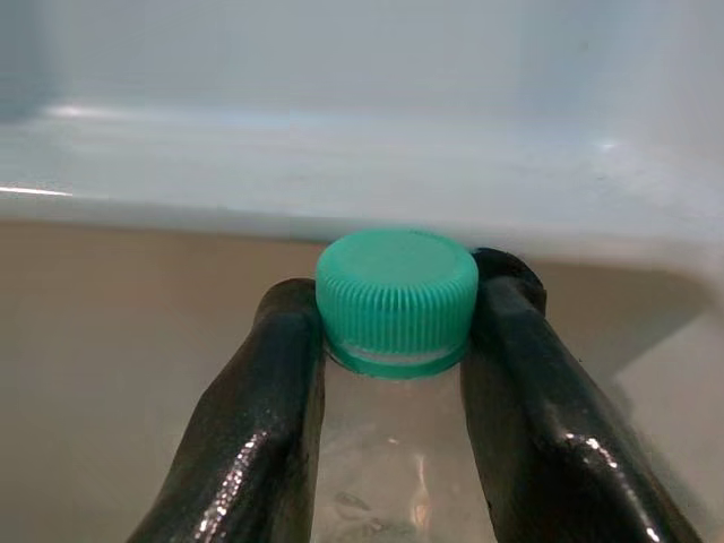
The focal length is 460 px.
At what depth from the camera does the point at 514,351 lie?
0.069m

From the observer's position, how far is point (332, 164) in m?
0.110

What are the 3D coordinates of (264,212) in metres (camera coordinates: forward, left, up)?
(0.100, 0.021, 0.012)

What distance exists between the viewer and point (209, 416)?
6.2cm

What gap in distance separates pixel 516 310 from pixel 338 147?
2.55 inches

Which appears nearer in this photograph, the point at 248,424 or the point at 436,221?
the point at 248,424

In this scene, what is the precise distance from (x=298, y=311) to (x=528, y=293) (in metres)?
0.042

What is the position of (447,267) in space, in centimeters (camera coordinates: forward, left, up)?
(7.9, -1.5, 0.0)

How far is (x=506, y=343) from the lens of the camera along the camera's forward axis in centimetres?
7.0

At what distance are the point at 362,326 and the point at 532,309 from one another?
30 millimetres

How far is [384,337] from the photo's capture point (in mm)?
76

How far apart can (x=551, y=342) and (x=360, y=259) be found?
3.5cm

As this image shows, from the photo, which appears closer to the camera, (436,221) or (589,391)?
(589,391)

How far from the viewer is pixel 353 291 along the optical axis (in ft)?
0.246

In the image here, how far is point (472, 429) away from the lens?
86 millimetres

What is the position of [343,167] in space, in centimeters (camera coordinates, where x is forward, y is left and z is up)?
(10.9, 0.4, 2.4)

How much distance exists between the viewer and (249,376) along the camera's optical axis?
6.4 cm

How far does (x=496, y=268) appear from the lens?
3.45 inches

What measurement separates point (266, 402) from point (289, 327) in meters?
0.015
